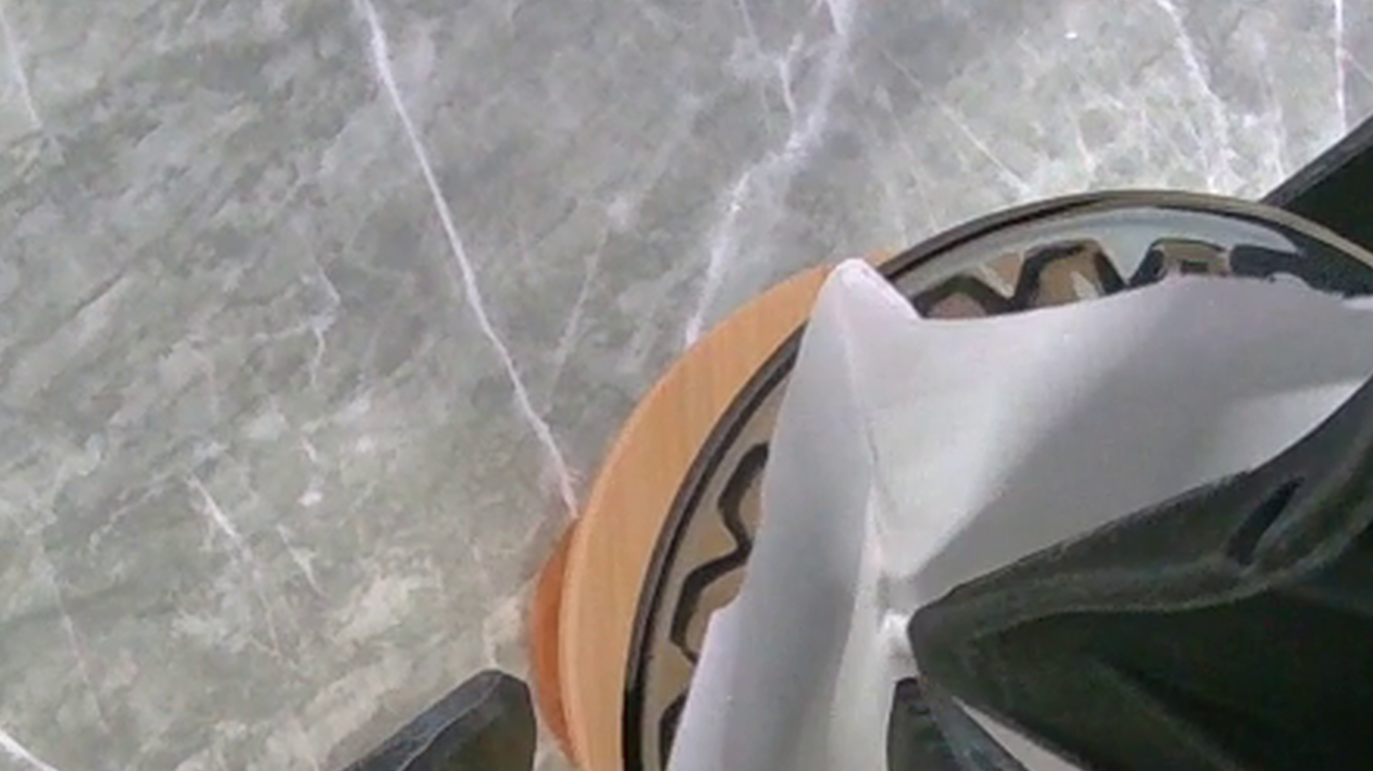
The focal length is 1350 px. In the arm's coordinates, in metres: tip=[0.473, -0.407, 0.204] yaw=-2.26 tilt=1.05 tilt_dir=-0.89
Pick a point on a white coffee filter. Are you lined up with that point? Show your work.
White coffee filter: at (844, 569)
Going straight down, the gripper lands at: (624, 703)
Error right in the image ≈ 0.017 m
Error up in the image ≈ 0.015 m
Image right, in the arm's axes = (cos(yaw), sin(yaw)) = (cos(-2.26), sin(-2.26)) = (-0.636, -0.772)
Image up, in the arm's axes = (-sin(yaw), cos(yaw)) = (0.772, -0.636)
Move = error right * image right + error up * image up = 0.017 * (-0.636, -0.772) + 0.015 * (0.772, -0.636) = (0.001, -0.023) m
Goal = tip + move = (0.473, -0.407) + (0.001, -0.023) = (0.474, -0.430) m
Distance to move = sqrt(0.001^2 + (-0.023)^2) = 0.023 m
Lined up (within 0.02 m)? 0.023 >= 0.02, so no
